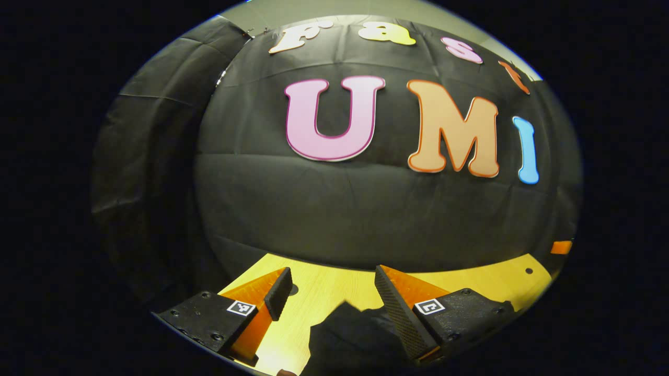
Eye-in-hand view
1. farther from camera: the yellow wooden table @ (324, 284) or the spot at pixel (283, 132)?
My answer is the spot at pixel (283, 132).
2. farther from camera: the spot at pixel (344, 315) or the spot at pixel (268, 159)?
My answer is the spot at pixel (268, 159).
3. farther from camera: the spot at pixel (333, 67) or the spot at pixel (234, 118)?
My answer is the spot at pixel (234, 118).
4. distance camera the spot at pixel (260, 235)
19.0 inches, roughly.
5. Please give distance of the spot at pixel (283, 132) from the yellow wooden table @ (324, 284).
~18.6 inches
